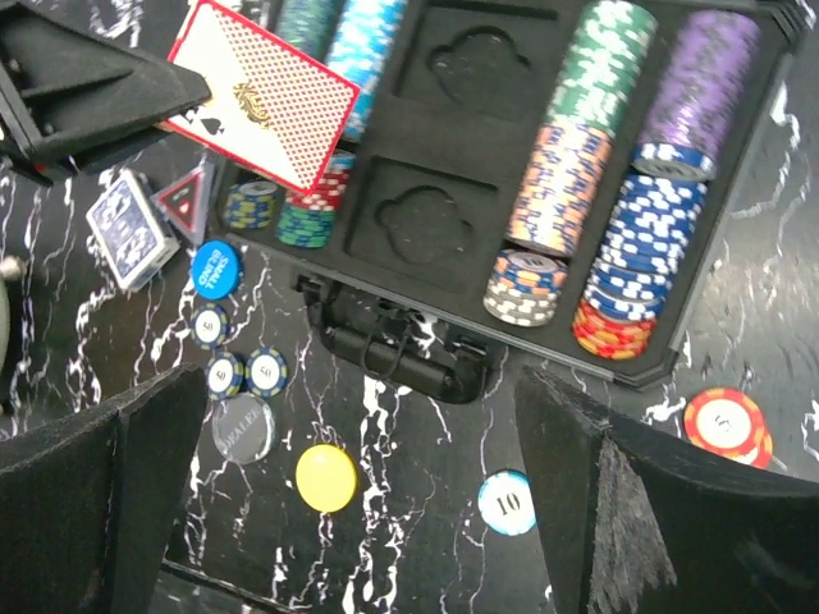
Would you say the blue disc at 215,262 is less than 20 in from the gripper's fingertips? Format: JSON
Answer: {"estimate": true}
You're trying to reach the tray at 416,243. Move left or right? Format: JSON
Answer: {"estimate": "right"}
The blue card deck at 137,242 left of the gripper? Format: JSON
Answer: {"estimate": true}
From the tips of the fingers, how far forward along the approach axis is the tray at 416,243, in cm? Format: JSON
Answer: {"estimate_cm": 19.0}
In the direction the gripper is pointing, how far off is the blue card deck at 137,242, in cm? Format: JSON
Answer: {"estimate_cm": 28.8}
